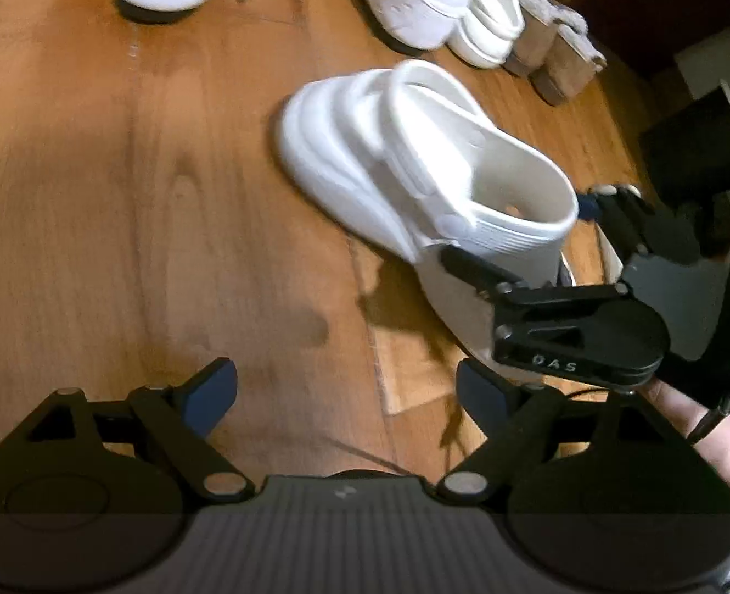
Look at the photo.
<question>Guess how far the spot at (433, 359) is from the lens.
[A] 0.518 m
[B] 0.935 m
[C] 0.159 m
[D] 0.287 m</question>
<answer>[D]</answer>
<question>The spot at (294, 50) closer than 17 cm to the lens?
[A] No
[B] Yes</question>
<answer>[A]</answer>
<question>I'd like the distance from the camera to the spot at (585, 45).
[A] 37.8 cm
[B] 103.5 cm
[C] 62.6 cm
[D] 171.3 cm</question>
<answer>[A]</answer>
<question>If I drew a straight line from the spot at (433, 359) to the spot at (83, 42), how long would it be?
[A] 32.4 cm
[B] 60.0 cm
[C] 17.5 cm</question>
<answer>[A]</answer>
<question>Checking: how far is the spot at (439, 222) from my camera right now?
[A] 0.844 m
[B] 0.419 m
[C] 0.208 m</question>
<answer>[C]</answer>
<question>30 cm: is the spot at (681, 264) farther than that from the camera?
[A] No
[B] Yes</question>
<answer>[A]</answer>
